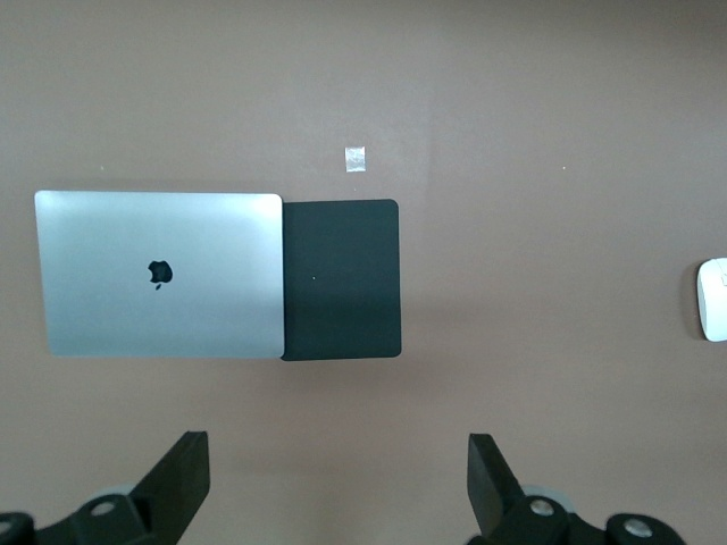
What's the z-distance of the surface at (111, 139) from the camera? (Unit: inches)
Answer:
About 21.2 inches
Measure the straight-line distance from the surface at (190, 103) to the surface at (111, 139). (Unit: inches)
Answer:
About 4.2 inches
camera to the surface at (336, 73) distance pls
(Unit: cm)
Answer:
About 53.3 centimeters
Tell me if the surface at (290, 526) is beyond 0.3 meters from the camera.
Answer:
Yep
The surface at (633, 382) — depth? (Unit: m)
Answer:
About 0.600 meters
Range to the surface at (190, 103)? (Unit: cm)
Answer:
About 53.4 centimeters
